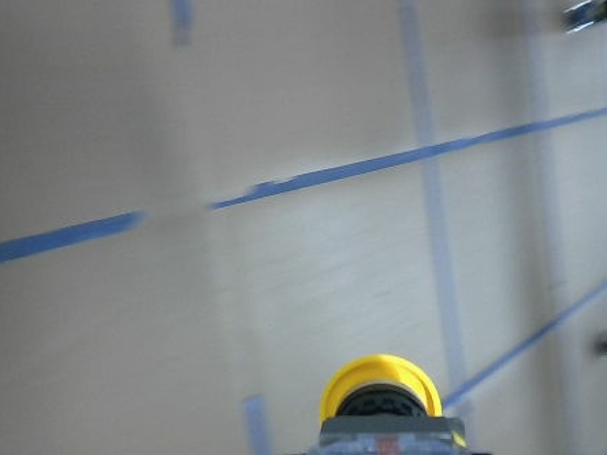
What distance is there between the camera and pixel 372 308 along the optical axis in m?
0.537

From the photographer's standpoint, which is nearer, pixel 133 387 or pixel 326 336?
pixel 133 387

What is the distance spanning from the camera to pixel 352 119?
53.1cm

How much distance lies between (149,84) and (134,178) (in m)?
0.060

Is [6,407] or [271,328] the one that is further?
[271,328]

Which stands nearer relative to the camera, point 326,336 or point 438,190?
point 326,336

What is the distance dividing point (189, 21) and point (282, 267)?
0.179 metres

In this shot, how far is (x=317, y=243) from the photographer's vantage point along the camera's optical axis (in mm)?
496

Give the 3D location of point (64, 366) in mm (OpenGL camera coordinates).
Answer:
(-132, -78, -355)

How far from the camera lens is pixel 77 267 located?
0.363m

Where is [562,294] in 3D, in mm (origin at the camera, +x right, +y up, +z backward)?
(331, -85, -793)

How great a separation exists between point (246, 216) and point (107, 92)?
12.3 cm

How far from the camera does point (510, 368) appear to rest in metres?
0.691

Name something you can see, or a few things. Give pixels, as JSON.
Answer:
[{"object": "button", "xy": [375, 410]}]

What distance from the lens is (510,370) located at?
0.690 m

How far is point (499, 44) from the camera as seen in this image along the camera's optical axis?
0.702m

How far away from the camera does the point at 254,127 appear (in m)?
0.459

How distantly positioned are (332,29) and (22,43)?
0.249 m
